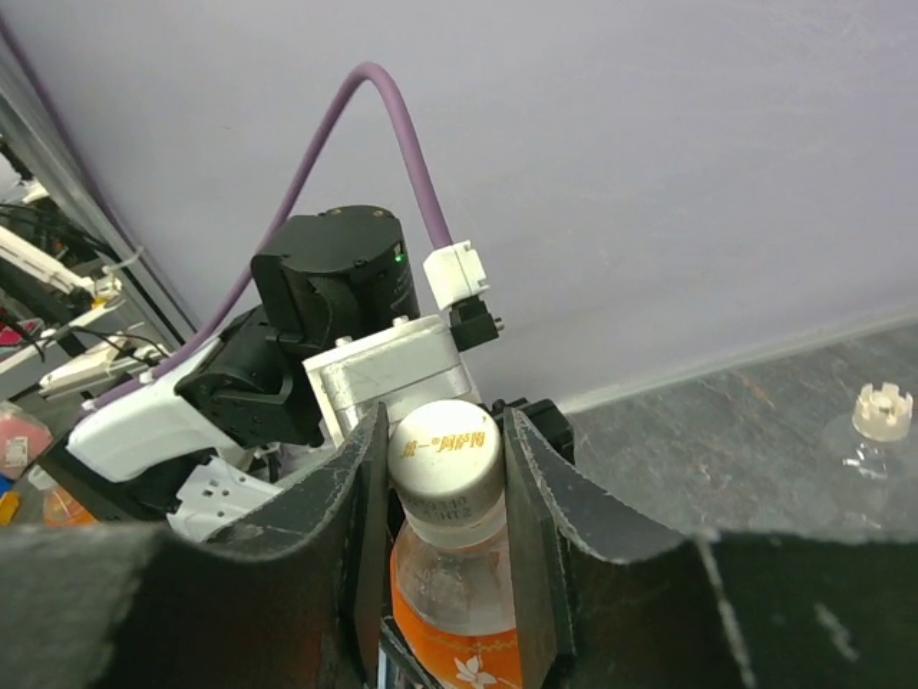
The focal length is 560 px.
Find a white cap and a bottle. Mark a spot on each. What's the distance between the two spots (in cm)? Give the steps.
White cap: at (881, 416), depth ~ 38.1 cm
Bottle: at (868, 444), depth ~ 39.8 cm
Offset in the image plane ~ 2.2 cm
Depth offset = 39.8 - 38.1 = 1.7 cm
Total distance = sqrt(offset in the image plane**2 + depth offset**2) = sqrt(2.2**2 + 1.7**2) = 2.8 cm
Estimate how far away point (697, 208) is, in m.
0.631
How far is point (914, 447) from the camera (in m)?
0.389
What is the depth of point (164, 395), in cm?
34.2
